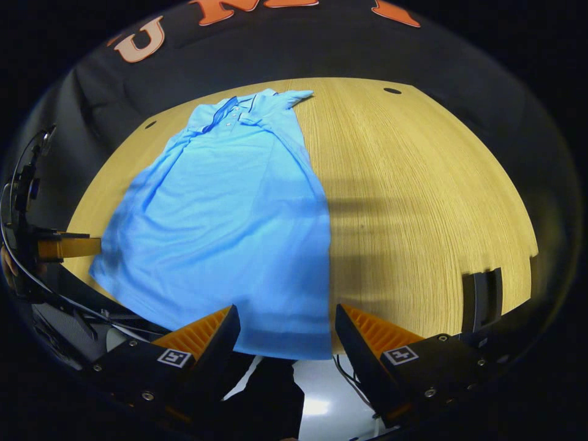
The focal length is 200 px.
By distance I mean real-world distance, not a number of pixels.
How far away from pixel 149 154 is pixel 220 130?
0.20 metres

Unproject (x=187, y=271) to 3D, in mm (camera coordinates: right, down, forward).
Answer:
(-113, 61, 180)

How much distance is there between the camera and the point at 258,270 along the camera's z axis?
6.87 inches

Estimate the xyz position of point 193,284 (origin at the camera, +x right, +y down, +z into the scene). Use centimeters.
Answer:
(-10.2, 7.4, 17.2)

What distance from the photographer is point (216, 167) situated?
264mm

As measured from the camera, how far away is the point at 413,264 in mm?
159

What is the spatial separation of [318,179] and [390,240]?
110 mm

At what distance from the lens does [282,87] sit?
0.44 metres

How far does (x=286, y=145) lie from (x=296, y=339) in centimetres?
26.5

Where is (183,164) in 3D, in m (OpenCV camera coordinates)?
(-0.185, -0.110, 0.282)

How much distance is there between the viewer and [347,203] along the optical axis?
0.671ft

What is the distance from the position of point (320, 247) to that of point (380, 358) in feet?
0.41

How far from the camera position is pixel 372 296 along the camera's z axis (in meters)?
0.15

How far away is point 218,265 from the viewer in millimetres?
181

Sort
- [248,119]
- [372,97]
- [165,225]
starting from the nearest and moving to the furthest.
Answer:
[165,225]
[248,119]
[372,97]

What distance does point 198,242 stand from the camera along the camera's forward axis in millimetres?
198

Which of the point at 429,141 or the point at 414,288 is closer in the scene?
the point at 414,288

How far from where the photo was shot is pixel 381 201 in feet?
0.66

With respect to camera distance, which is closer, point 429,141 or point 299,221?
point 299,221

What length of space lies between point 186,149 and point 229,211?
0.682ft

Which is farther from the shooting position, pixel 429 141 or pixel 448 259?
pixel 429 141

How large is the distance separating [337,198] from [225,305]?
169 millimetres

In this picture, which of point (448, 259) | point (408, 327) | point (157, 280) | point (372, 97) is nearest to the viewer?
point (408, 327)
